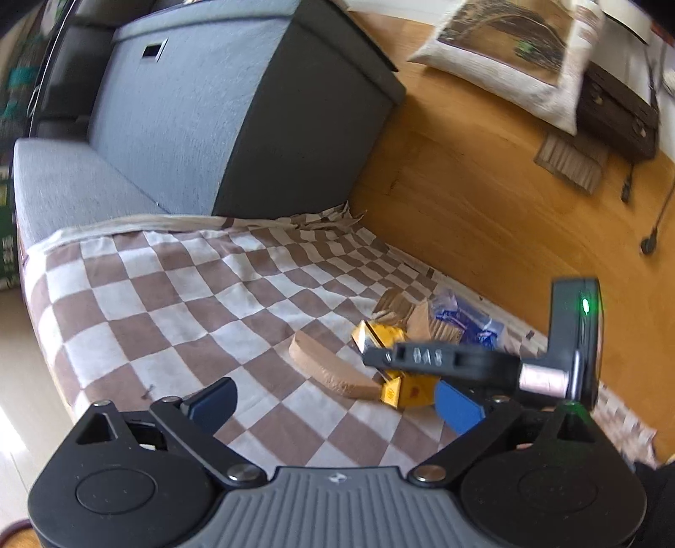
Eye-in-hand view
The point at column 139, row 345 or the point at column 234, row 149, which one's closer?
Answer: The point at column 139, row 345.
Give the depth of the point at column 112, row 342 relative to the camera.
Answer: 170 mm.
Tell me whether the point at column 218, row 264 is closer to the camera than the point at column 422, row 123. (Y/N)
Answer: Y.
What's the distance to the point at column 303, row 135 from the camera position?
Answer: 406 mm.
distance from camera to the point at column 425, row 212?
Answer: 597 mm.
Using depth, how far is the point at column 112, row 342 from the point at column 139, row 345?
Answer: 21 mm.
